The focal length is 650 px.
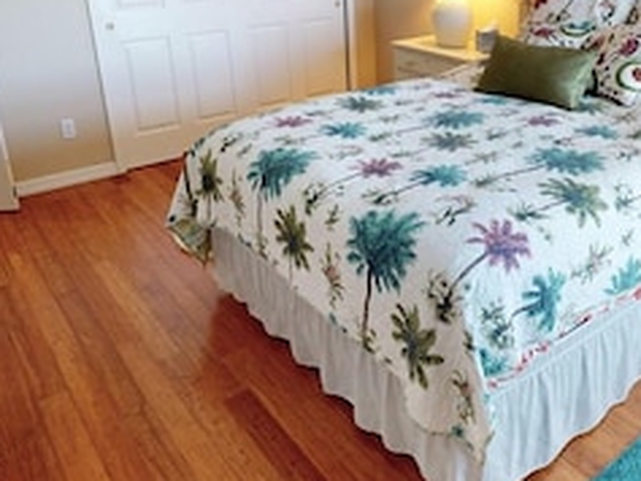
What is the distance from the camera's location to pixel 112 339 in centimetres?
257

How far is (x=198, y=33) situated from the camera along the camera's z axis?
4008mm

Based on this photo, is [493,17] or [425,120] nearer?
[425,120]

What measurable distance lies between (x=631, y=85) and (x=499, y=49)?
0.56 meters

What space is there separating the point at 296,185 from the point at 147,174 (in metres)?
2.39

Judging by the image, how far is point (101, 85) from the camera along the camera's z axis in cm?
384

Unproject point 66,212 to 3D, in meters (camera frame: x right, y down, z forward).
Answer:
(-1.28, -0.18, 3.65)

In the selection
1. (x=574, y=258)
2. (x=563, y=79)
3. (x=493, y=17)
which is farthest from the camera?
(x=493, y=17)

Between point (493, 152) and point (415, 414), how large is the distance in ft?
2.62

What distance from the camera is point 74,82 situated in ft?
12.4

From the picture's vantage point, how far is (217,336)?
2.53 m

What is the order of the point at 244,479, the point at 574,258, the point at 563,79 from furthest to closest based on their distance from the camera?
the point at 563,79 → the point at 244,479 → the point at 574,258

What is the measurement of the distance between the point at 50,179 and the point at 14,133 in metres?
0.32

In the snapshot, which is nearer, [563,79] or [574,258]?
[574,258]

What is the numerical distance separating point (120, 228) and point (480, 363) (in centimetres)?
239

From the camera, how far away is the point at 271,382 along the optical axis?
2.27 meters

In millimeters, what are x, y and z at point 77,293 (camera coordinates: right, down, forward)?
(-949, 185, 2879)

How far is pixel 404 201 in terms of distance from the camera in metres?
1.68

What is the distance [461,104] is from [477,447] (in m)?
1.35

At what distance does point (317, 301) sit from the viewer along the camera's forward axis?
1933 mm

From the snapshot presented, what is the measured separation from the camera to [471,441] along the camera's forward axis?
1.54m

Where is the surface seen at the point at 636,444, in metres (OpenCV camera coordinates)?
(0.92, 0.58, 1.84)

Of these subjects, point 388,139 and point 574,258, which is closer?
point 574,258
